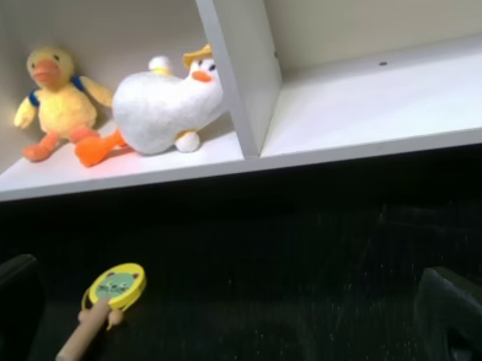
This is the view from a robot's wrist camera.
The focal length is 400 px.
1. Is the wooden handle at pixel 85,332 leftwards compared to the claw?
Yes
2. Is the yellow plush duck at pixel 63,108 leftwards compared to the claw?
Yes
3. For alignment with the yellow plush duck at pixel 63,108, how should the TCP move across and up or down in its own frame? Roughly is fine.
Move the gripper 0.20 m left and 0.11 m down.
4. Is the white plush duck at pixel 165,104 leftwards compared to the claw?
Yes
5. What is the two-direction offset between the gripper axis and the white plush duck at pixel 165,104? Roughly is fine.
To line the gripper up with the white plush duck at pixel 165,104 in its own frame, it should move 0.07 m left and 0.06 m down.
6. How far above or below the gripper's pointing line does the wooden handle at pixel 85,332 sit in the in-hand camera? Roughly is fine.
I'd say 0.20 m down.
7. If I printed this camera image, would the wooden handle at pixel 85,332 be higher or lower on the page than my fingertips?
In the camera image, the wooden handle at pixel 85,332 appears lower than the fingertips.
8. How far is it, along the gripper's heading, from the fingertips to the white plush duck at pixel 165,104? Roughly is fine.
0.25 m ahead.
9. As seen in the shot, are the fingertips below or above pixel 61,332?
In the shot, the fingertips are above pixel 61,332.
